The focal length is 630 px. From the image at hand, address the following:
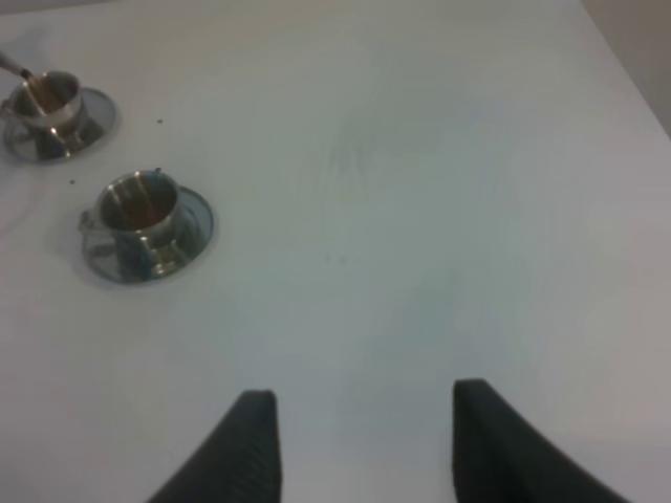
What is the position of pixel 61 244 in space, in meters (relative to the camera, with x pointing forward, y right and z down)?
(0.489, -0.209, -0.008)

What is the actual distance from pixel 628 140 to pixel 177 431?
41.4 centimetres

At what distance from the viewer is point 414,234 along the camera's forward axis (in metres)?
0.472

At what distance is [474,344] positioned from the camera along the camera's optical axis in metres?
0.410

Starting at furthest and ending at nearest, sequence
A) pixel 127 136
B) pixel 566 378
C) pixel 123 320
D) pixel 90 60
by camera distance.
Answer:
pixel 90 60 → pixel 127 136 → pixel 123 320 → pixel 566 378

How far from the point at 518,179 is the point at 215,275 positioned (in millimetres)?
246

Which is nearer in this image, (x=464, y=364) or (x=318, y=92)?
(x=464, y=364)

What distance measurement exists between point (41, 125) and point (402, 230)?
313 millimetres

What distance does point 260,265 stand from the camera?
1.514ft

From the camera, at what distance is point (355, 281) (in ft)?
1.467

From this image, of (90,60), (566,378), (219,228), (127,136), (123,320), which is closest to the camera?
(566,378)

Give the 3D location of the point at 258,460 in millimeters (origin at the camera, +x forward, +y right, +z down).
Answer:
(95, -11, 31)

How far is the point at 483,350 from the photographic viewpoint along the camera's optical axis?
40.7 centimetres

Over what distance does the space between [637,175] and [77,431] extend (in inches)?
17.36

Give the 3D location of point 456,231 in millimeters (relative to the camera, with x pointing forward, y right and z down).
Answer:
(471, 92, -18)

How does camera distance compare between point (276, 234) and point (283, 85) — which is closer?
point (276, 234)

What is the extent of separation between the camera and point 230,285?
45.1 centimetres

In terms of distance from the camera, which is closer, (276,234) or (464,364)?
(464,364)

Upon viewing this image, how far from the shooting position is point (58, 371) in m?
0.416

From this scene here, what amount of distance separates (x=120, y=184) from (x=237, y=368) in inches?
6.58

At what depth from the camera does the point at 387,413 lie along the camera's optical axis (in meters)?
0.384

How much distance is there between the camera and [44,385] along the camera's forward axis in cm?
41.1

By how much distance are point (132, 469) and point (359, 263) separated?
200mm
